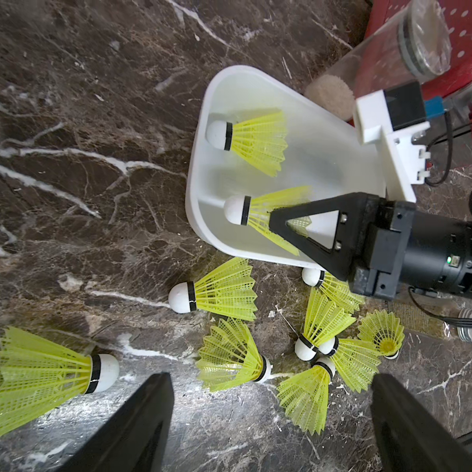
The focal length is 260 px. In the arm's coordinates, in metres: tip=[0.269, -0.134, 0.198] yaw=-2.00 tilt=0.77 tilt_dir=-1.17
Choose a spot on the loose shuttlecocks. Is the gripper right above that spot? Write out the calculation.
Loose shuttlecocks: pixel (219, 292)
Spot straight below the gripper: (162, 304)
Offset right in the image ≈ 0.042 m
Offset up in the image ≈ 0.012 m
Image right, in the arm's axes = (cos(yaw), sin(yaw)) = (cos(-2.00), sin(-2.00)) = (-0.416, -0.909)
Image up, in the arm's axes = (-sin(yaw), cos(yaw)) = (0.909, -0.416)
Move = offset right × image right + offset up × image up = 0.042 × (-0.416, -0.909) + 0.012 × (0.909, -0.416) = (-0.007, -0.043) m
Goal = tip + move = (0.269, -0.134) + (-0.007, -0.043) = (0.262, -0.177) m
Length of the move = √((-0.007)² + (-0.043)²) = 0.044 m
Lined up (within 0.02 m)? 0.044 ≥ 0.02, so no
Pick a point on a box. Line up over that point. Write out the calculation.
Box: pixel (322, 163)
Spot straight below the gripper: (162, 304)
Offset right in the image ≈ 0.206 m
Offset up in the image ≈ 0.163 m
Image right, in the arm's axes = (cos(yaw), sin(yaw)) = (cos(-2.00), sin(-2.00)) = (-0.416, -0.909)
Image up, in the arm's axes = (-sin(yaw), cos(yaw)) = (0.909, -0.416)
Move = offset right × image right + offset up × image up = 0.206 × (-0.416, -0.909) + 0.163 × (0.909, -0.416) = (0.062, -0.255) m
Goal = tip + move = (0.269, -0.134) + (0.062, -0.255) = (0.331, -0.389) m
Length of the move = √(0.062² + (-0.255)²) = 0.262 m
Lined up already (within 0.02 m)? 0.262 ≥ 0.02, so no
